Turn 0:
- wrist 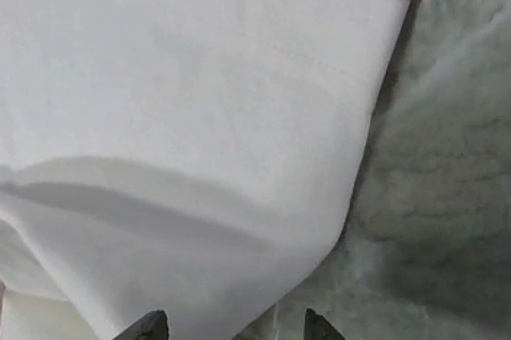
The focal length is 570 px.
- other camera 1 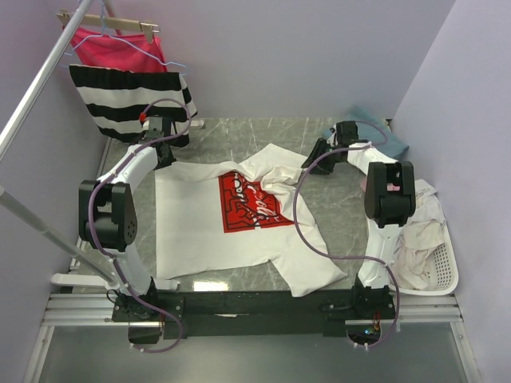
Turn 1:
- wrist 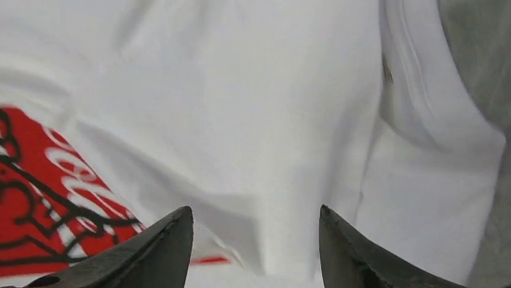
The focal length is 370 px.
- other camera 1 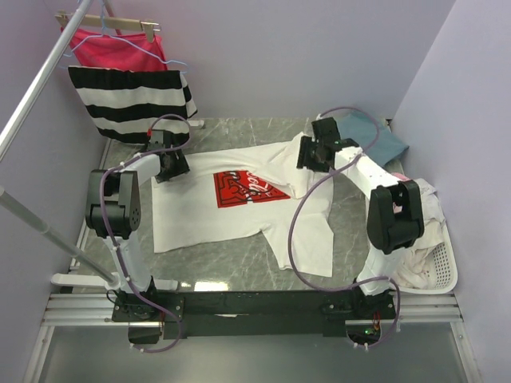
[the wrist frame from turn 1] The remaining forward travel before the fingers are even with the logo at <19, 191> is 9.4 cm.
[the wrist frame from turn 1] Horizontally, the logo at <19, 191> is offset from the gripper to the left.
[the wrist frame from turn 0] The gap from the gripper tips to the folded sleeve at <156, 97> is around 7.7 cm.
